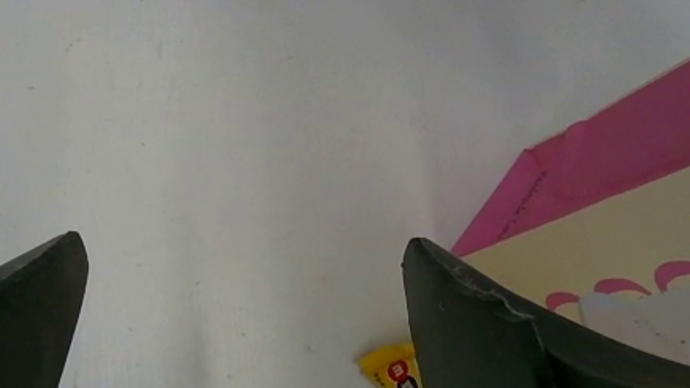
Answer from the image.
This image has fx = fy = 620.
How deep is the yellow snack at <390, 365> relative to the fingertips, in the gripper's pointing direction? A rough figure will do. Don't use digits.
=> six centimetres
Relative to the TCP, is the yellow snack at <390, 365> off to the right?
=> yes
